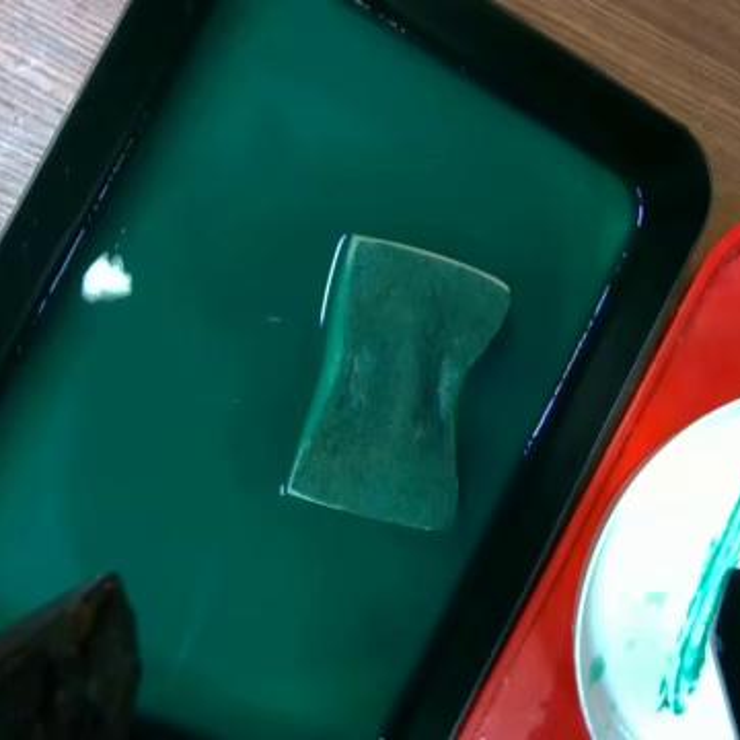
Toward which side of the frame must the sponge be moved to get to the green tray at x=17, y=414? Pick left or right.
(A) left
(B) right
(A) left
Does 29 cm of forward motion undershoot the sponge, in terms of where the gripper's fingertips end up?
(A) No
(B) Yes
(A) No
